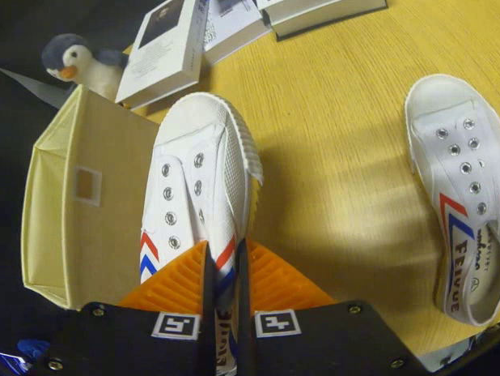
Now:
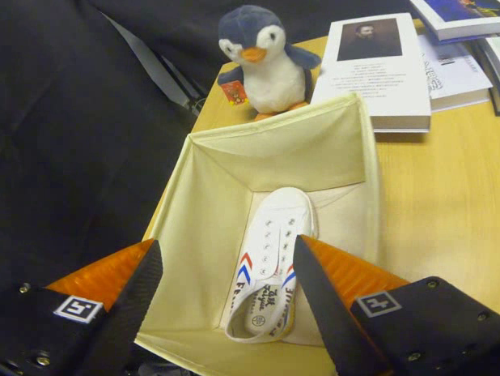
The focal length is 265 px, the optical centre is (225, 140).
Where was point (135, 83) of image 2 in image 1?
[36, 114]
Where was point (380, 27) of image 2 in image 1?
[173, 5]
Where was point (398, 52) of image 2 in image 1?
[176, 23]
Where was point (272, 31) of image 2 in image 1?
[72, 50]
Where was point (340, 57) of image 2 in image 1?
[141, 44]
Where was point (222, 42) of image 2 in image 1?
[48, 71]
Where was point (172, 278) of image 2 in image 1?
[50, 241]
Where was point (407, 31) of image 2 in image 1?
[190, 0]
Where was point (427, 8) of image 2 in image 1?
out of view
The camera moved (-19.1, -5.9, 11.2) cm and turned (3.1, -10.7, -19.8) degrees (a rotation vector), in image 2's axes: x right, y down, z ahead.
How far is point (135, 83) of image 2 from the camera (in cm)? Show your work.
In image 1: (36, 114)
Lens distortion: too large to triangulate
Depth ≈ 88.0 cm
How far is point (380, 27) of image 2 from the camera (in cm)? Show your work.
In image 1: (173, 5)
Lens distortion: too large to triangulate
Depth ≈ 38.4 cm
